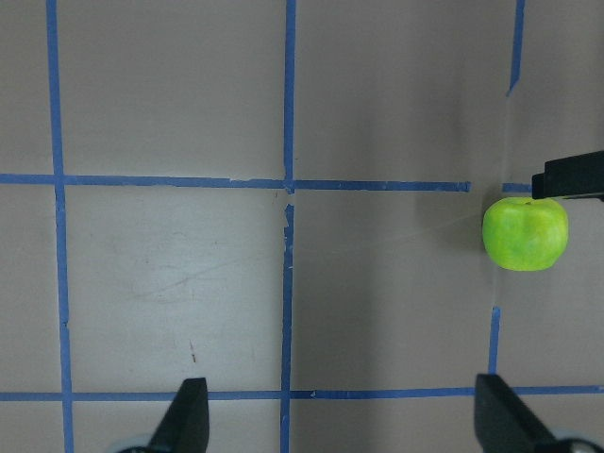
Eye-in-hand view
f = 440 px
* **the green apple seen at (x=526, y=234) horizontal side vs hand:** Right.
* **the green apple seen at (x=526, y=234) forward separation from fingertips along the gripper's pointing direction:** 261 mm.
